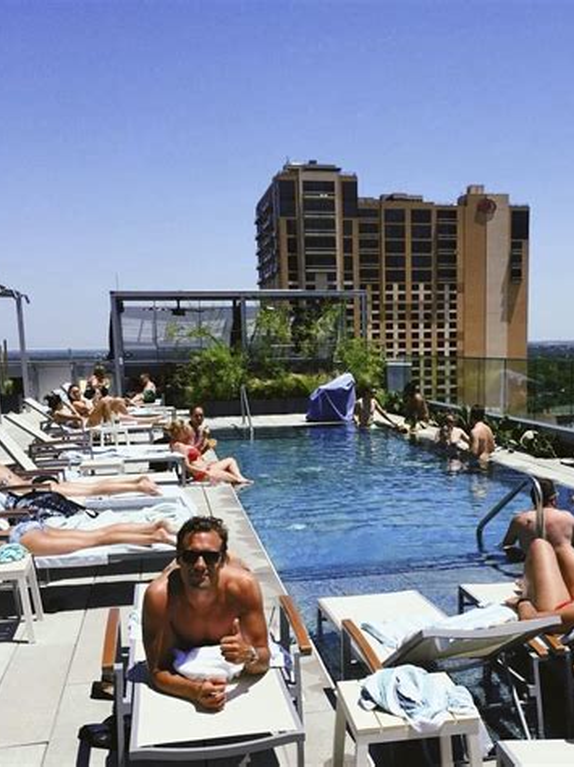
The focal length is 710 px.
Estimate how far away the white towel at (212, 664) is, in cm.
310.0
